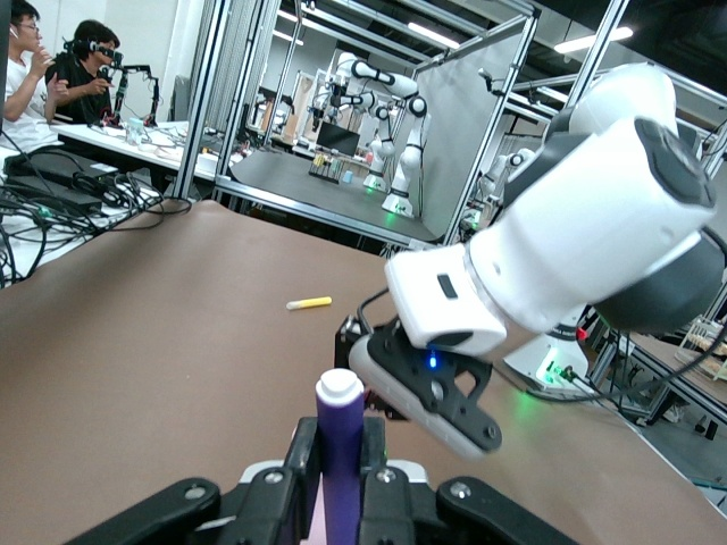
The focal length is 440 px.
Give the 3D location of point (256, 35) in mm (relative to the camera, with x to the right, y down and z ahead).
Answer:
(-499, -1088, 1966)

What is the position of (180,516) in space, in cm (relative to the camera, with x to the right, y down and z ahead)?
(-4.3, 5.5, 10.1)

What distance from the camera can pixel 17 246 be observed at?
0.806 meters

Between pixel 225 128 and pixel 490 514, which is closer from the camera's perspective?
pixel 490 514

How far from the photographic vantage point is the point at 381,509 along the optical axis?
0.331ft

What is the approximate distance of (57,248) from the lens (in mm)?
868

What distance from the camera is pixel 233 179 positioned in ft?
7.506

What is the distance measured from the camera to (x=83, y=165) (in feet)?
4.236

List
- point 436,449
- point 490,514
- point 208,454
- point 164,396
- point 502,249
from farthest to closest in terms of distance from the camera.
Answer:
point 436,449 → point 164,396 → point 208,454 → point 502,249 → point 490,514

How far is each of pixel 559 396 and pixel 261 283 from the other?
2.422 ft

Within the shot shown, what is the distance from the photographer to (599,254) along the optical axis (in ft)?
0.783

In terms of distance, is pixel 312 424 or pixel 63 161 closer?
pixel 312 424

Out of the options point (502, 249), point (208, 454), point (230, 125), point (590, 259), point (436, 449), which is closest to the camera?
point (590, 259)

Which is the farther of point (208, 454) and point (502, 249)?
point (208, 454)

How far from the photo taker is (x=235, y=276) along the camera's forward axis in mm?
1030

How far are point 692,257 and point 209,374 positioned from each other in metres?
0.597

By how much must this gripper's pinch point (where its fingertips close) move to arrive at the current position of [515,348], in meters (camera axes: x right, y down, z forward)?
(0.105, -0.017, 0.118)

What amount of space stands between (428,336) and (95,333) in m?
0.588

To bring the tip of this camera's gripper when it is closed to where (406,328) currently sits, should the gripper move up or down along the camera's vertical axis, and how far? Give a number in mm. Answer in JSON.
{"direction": "up", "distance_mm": 31}

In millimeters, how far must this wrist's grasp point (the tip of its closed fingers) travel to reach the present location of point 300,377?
574

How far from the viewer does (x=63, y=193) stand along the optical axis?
1108 millimetres

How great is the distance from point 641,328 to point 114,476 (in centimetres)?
48.5

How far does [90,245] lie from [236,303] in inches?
13.56

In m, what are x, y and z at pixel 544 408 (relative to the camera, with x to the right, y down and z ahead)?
(0.374, 0.276, 0.922)

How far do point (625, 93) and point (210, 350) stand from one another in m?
0.642

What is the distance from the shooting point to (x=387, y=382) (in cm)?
28.2

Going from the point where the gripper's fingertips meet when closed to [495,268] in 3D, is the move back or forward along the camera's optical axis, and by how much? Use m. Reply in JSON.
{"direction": "forward", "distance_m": 0.109}
